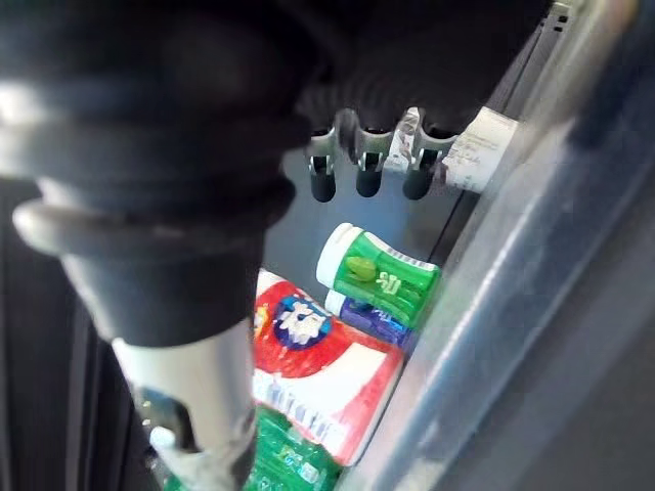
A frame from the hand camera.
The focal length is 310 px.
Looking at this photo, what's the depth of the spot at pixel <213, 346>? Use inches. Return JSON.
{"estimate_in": 2.7}

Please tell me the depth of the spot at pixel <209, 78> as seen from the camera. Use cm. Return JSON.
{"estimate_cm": 4.4}

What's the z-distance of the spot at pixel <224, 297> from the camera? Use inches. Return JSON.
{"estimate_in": 2.6}

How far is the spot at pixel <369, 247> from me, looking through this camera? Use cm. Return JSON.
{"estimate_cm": 24.0}

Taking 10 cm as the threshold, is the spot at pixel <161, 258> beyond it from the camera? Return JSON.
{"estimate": false}

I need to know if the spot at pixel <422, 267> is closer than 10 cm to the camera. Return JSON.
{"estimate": false}

